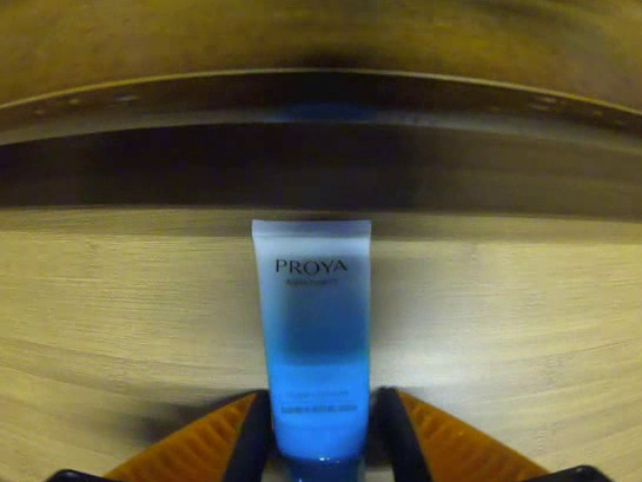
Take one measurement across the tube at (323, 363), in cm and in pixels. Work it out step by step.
Real span: about 3.3 cm
Edges: (266, 363), (370, 363)
Span in the image = 370 - 266 = 104 px
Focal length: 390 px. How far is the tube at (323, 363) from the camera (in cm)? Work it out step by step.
Distance from the camera = focal length * real span / span in the image = 390 * 3.3 / 104 = 12.4 cm
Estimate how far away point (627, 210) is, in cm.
14.4
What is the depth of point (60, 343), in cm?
13.6
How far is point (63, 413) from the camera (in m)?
0.131
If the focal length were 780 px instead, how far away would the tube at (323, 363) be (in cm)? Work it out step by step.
Distance from the camera = focal length * real span / span in the image = 780 * 3.3 / 104 = 24.8 cm
